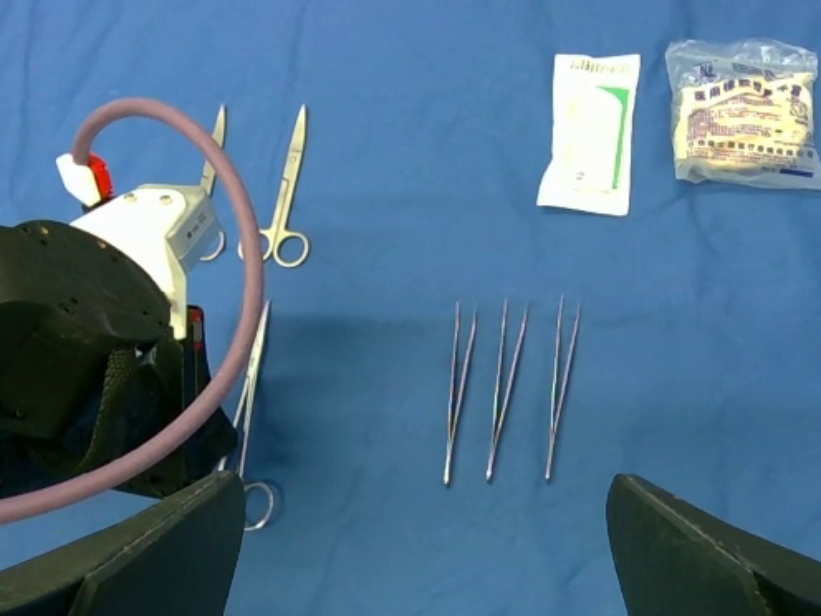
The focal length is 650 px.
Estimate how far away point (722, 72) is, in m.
0.428
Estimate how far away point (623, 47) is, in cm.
46.7
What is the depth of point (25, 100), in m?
0.558
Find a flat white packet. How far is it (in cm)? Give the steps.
Position in the image: (588, 134)
Edge pixels: (554, 129), (631, 136)
Size in the image = √((631 - 554)² + (136 - 129)²) = 77 px
Physical size ≈ 5.3 cm
Distance from the camera = focal length × physical size / size in the image = 650 × 5.3 / 77 = 44.7 cm
